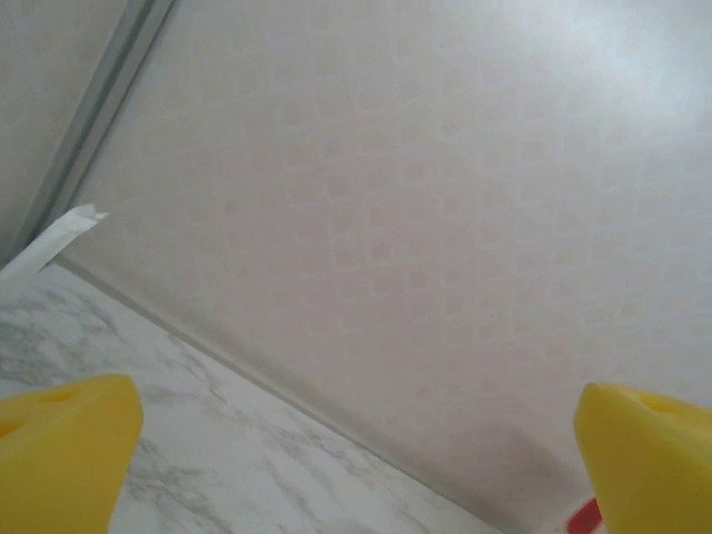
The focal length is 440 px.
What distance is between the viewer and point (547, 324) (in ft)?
1.969

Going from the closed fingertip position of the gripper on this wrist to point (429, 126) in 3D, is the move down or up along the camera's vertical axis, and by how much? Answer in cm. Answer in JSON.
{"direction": "up", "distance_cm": 19.4}

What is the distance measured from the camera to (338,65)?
0.499 metres

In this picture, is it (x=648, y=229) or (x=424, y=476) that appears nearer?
(x=648, y=229)

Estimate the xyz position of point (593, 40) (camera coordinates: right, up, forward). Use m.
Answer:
(0.260, 0.244, 0.469)

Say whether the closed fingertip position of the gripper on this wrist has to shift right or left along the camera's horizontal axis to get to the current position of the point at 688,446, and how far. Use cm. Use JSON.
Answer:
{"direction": "right", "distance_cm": 4.9}

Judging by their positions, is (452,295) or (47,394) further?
(452,295)

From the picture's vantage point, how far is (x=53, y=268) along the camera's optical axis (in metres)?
0.560

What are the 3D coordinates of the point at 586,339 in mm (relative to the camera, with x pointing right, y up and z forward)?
(325, -105, 606)

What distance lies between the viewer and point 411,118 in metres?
0.514

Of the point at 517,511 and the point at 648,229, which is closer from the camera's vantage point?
the point at 648,229

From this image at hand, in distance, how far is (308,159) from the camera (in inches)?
21.28

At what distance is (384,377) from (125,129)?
1.597 feet

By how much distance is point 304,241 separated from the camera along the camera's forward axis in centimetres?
58.0

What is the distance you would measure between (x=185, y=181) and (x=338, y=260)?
0.224 metres

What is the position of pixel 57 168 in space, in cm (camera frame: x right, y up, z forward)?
(-36.8, 12.0, 53.4)

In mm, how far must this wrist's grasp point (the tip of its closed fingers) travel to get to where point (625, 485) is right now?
52

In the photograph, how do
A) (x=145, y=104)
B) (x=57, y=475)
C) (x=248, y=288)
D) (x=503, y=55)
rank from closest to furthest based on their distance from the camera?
(x=57, y=475) < (x=503, y=55) < (x=145, y=104) < (x=248, y=288)

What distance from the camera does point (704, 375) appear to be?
2.024 feet

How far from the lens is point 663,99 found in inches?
19.10

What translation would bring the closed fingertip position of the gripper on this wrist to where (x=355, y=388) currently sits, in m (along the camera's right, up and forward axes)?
(0.000, -0.158, 0.566)

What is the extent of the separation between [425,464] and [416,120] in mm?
533

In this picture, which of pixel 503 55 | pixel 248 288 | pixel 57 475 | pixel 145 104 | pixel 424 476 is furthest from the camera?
pixel 424 476

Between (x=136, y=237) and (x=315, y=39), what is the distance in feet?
1.152

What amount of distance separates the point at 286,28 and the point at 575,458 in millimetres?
746

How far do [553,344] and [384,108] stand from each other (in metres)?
0.397

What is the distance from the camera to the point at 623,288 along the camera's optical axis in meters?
0.573
